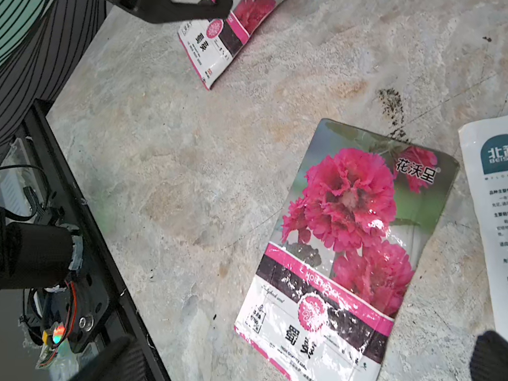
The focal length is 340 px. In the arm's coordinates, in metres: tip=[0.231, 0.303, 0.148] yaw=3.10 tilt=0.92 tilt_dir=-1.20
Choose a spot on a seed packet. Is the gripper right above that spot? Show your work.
Seed packet: at (371, 185)
Where the gripper would land: (405, 321)
Gap right in the picture ≈ -0.015 m
Gap up in the picture ≈ 0.083 m
Picture right, in the arm's axes = (cos(yaw), sin(yaw)) = (cos(3.10), sin(3.10)) = (-0.999, 0.042)
Picture up, in the arm's axes = (-sin(yaw), cos(yaw)) = (-0.042, -0.999)
Move = gap right × picture right + gap up × picture up = -0.015 × (-0.999, 0.042) + 0.083 × (-0.042, -0.999) = (0.011, -0.084) m
New position = tip + move = (0.231, 0.303) + (0.011, -0.084) = (0.242, 0.219) m
Length of the move = √(0.011² + (-0.084)²) = 0.085 m
Lined up (within 0.02 m)? 0.085 ≥ 0.02, so no
